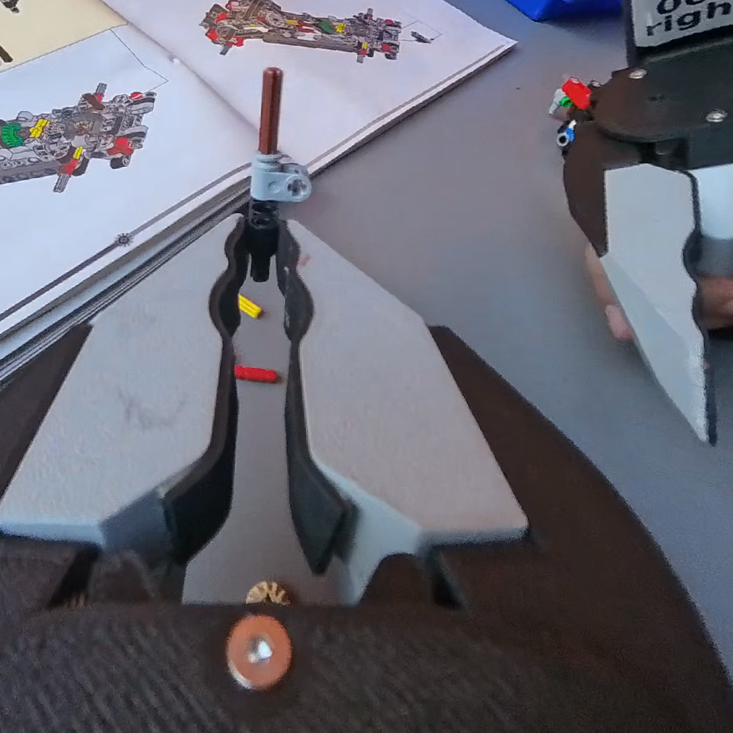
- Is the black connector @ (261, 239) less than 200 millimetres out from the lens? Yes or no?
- yes
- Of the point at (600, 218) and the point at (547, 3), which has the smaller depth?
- the point at (600, 218)
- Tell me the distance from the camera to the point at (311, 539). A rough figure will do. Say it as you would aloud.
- eighty-two millimetres
